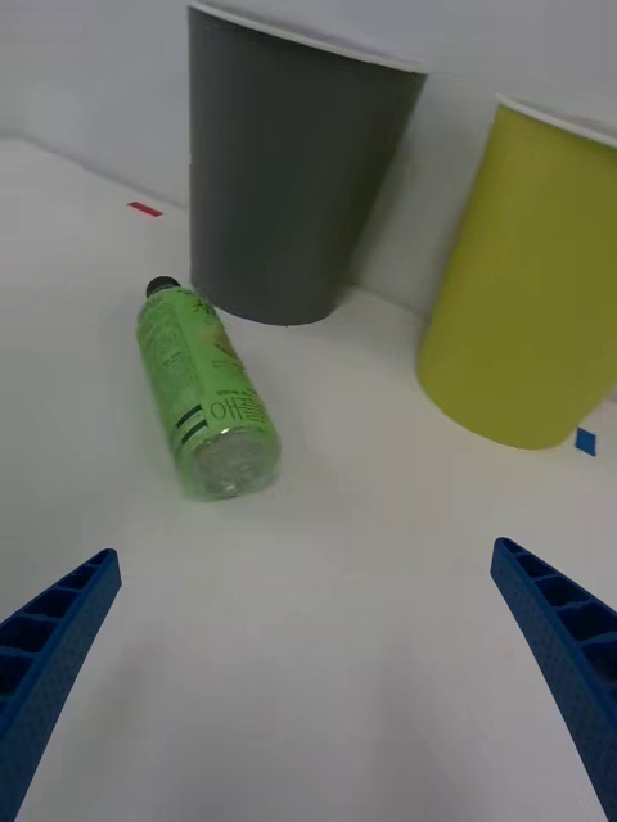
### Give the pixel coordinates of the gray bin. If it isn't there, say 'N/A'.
(293,177)

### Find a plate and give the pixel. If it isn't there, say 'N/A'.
N/A

